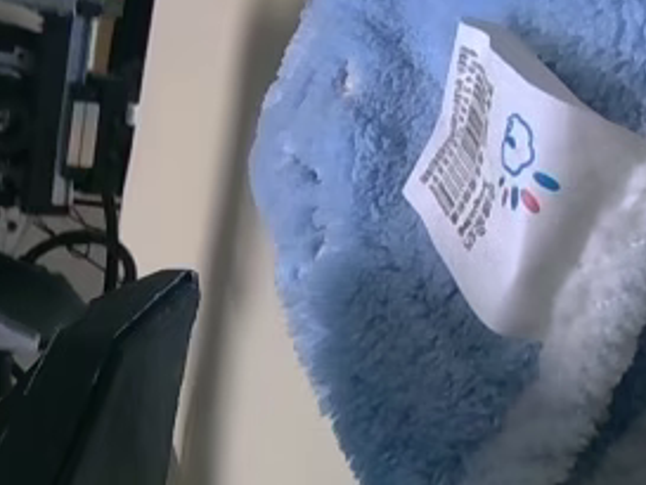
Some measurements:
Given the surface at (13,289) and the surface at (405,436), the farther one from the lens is the surface at (13,289).
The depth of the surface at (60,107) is 27.8 cm.
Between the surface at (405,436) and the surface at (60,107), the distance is 19.4 cm.
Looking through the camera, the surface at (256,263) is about 32.6 cm away.
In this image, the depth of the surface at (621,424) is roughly 10.6 cm.
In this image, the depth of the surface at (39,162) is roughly 27.9 cm.
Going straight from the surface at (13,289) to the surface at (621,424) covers 18.2 cm.
